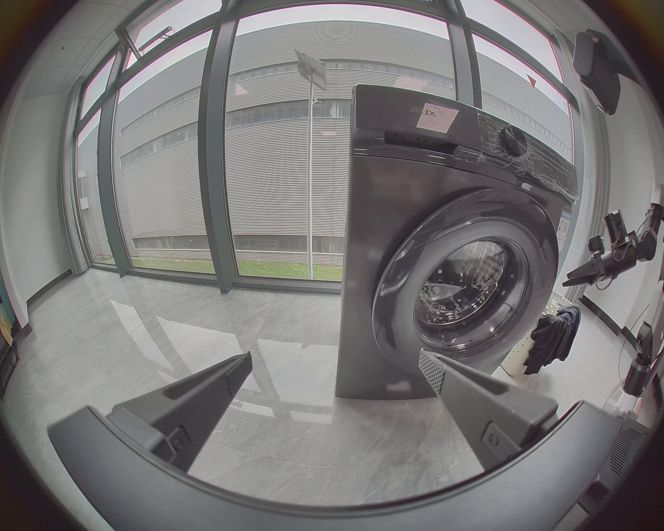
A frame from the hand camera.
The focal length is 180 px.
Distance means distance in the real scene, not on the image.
Prompt: How far apart, point to point, are point (221, 272) and point (494, 220)?
Response: Looks like 130.7 centimeters.

Prompt: What distance separates point (221, 272) from the camera?
Response: 107.1 centimeters, roughly.

Prompt: Work out how far point (398, 129) is from the camera's viewpoint.
Response: Maybe 21.4 centimeters.

Prompt: How far is point (434, 329) located from point (328, 342)?
Response: Roughly 50.3 centimeters.

Prompt: depth of point (350, 392)
Response: About 51.6 centimeters from the camera.

Prompt: Which one is more in the foreground, point (176, 256) or point (434, 329)?
Response: Point (434, 329) is closer.

Prompt: I'd like the distance from the camera to point (494, 220).
Response: About 24.1 centimeters.

